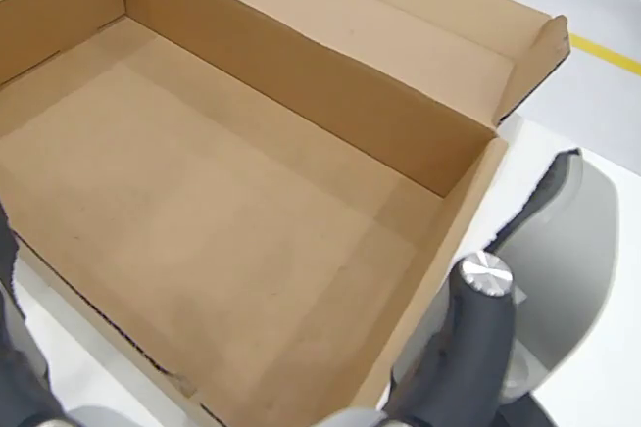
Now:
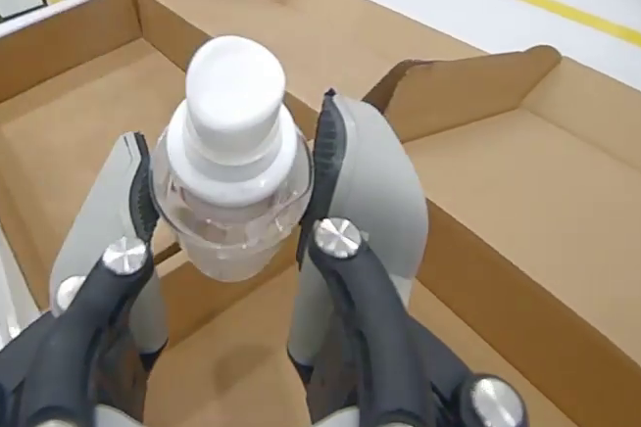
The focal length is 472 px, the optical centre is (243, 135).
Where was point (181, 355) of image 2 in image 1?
out of view
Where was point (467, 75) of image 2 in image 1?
out of view
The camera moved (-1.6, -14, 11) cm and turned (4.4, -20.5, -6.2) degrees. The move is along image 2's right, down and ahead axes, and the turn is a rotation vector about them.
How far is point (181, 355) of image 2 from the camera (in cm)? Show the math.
Match in image 1: out of view, so can't triangulate
Depth by eye ~ 28.5 cm
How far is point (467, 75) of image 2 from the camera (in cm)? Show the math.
Match in image 1: out of view, so can't triangulate
Depth by eye ~ 33.3 cm
